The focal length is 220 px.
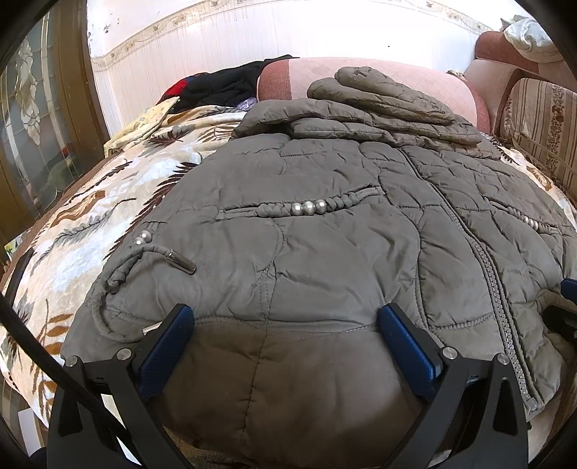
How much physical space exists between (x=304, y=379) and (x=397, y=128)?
1.065 feet

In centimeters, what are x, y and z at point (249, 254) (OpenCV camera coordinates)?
(-2.3, 0.8, 13.4)

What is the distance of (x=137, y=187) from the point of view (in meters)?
0.24

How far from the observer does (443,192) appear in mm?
164

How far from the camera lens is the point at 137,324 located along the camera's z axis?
0.311ft

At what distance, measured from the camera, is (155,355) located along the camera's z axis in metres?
0.07

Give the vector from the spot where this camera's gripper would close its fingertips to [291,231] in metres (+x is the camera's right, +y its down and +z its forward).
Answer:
(0.003, -0.042, 0.018)

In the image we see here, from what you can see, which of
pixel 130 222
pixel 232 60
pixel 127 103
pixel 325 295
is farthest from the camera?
pixel 127 103

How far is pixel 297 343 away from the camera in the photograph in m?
0.09

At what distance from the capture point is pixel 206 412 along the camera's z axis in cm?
6.5

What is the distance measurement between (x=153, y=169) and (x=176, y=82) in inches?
32.20

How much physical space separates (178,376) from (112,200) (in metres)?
0.33

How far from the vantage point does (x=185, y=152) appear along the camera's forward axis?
12.25 inches

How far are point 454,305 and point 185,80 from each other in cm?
100.2

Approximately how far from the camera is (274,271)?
123mm

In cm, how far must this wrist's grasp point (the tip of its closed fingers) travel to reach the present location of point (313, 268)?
2.6

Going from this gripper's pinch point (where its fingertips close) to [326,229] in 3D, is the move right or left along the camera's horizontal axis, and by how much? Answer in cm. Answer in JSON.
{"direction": "right", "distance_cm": 2.6}

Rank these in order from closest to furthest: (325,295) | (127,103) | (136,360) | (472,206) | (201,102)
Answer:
(136,360) → (325,295) → (472,206) → (201,102) → (127,103)

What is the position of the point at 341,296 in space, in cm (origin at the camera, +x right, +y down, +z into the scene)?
(2.7, 2.7, 10.5)

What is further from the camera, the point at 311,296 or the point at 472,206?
the point at 472,206

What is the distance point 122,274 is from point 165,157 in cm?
23.3

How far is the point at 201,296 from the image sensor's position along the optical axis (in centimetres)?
11.0

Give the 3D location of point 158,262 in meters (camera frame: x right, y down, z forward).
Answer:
(-0.082, 0.013, 0.125)

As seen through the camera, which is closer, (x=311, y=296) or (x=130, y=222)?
(x=311, y=296)

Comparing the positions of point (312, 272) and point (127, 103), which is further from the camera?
point (127, 103)

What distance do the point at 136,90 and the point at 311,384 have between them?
4.161ft

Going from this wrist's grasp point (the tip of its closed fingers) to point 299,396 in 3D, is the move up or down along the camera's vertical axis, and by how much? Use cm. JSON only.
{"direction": "down", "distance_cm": 2.5}
